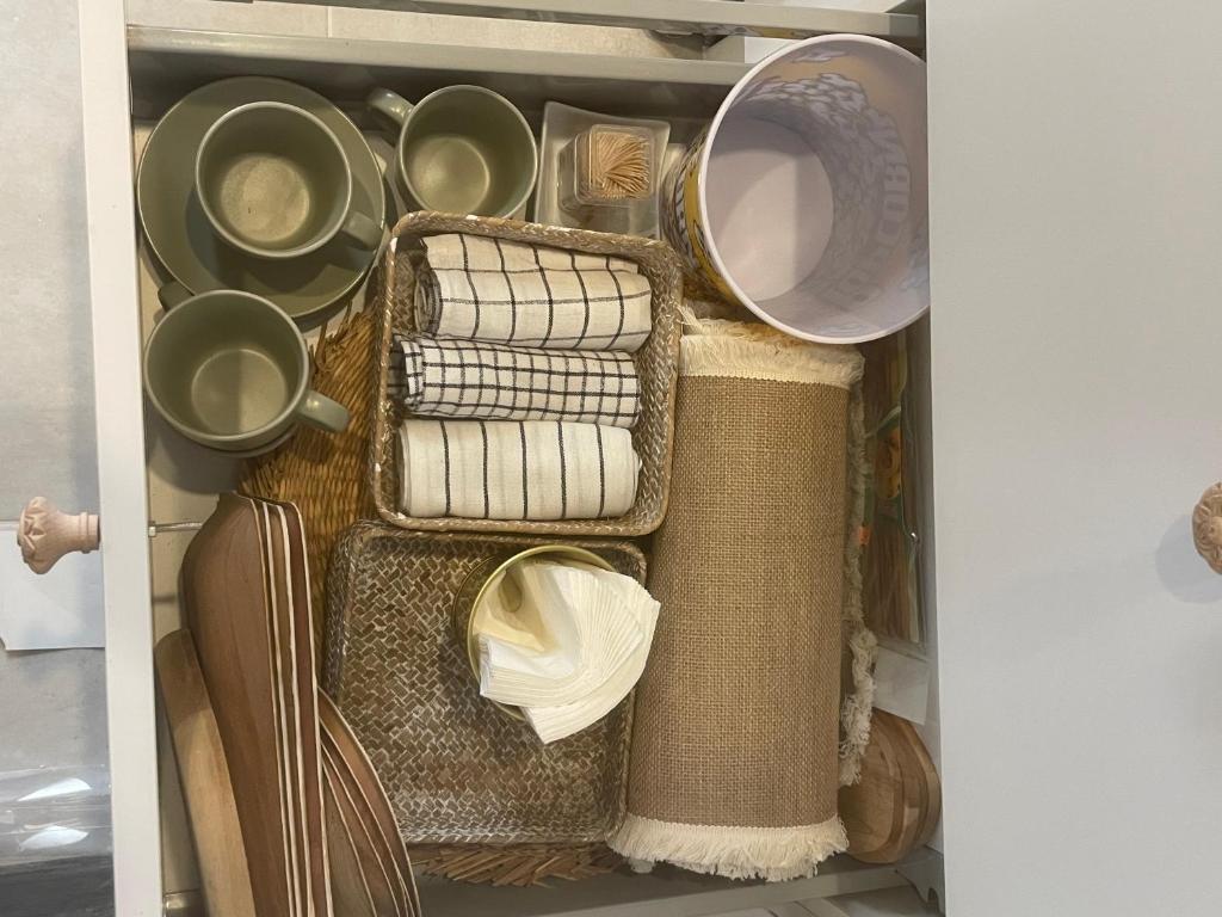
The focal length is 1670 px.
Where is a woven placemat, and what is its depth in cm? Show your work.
Position in the image: (345, 504)
Endpoints: (320, 338), (511, 880)
Span in the image = √((511 - 320)² + (880 - 338)²) = 575 px
Physical span ≈ 36.4 cm
Distance = focal length × physical span / span in the image = 1670 × 36.4 / 575 = 105.7 cm
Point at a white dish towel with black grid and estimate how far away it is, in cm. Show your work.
Position in the image: (512, 382)
Endpoints: (390, 371), (640, 392)
Span in the image = √((640 - 390)² + (392 - 371)²) = 251 px
Physical span ≈ 14.9 cm
Distance = focal length × physical span / span in the image = 1670 × 14.9 / 251 = 99.1 cm
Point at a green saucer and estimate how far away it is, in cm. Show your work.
Position in the image: (211, 251)
Endpoints: (150, 136), (360, 281)
Span in the image = √((360 - 150)² + (281 - 136)²) = 255 px
Physical span ≈ 15.9 cm
Distance = focal length × physical span / span in the image = 1670 × 15.9 / 255 = 104.1 cm
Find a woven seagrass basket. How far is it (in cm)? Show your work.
Position in the image: (646, 361)
Endpoints: (382, 302), (672, 431)
Span in the image = √((672 - 382)² + (431 - 302)²) = 317 px
Physical span ≈ 19.4 cm
Distance = focal length × physical span / span in the image = 1670 × 19.4 / 317 = 102.2 cm
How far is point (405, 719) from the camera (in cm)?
102.6
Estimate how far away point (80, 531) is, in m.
0.83
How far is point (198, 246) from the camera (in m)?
1.04
